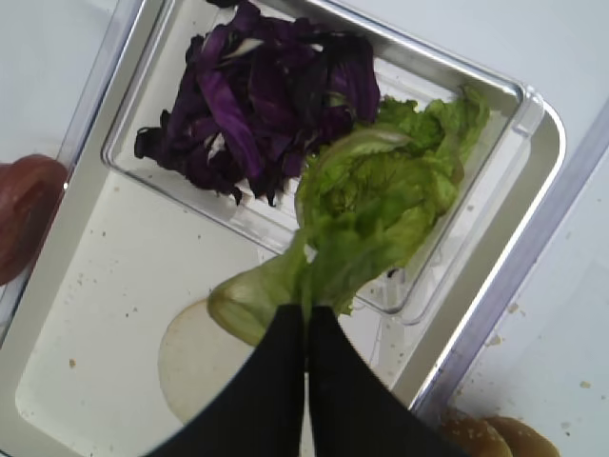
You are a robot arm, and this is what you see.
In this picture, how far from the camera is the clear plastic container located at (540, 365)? That's 11.2 in.
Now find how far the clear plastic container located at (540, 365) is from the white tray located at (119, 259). roughly 11.0 in
